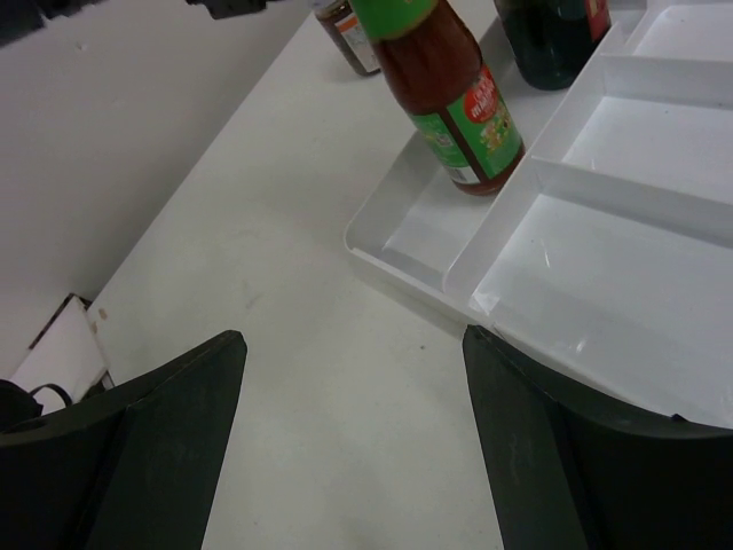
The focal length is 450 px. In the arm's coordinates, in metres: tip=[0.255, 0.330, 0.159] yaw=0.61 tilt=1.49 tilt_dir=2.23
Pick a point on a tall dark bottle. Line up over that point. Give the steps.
Tall dark bottle: pixel (553, 34)
Going straight down, the gripper lands at: (493, 433)
Error right in the picture ≈ 0.100 m
Error up in the picture ≈ 0.224 m
Picture right, in the arm's axes = (cos(yaw), sin(yaw)) = (cos(0.61), sin(0.61)) = (0.820, 0.573)
Picture up, in the arm's axes = (-sin(yaw), cos(yaw)) = (-0.573, 0.820)
Move = error right × picture right + error up × picture up = 0.100 × (0.820, 0.573) + 0.224 × (-0.573, 0.820) = (-0.046, 0.241) m
New position = tip + move = (0.255, 0.330) + (-0.046, 0.241) = (0.209, 0.571) m
Length of the move = √((-0.046)² + 0.241²) = 0.245 m
Already lined up (within 0.02 m)? 0.245 ≥ 0.02, so no
